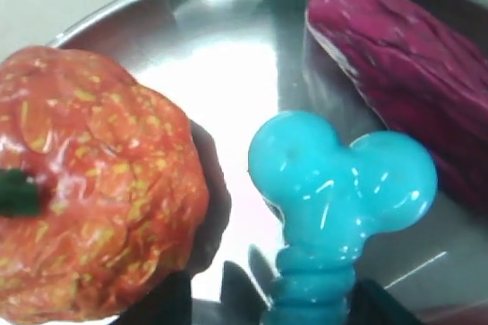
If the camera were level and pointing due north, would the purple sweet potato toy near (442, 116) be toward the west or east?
East.
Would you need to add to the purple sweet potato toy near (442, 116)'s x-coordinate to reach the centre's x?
No.
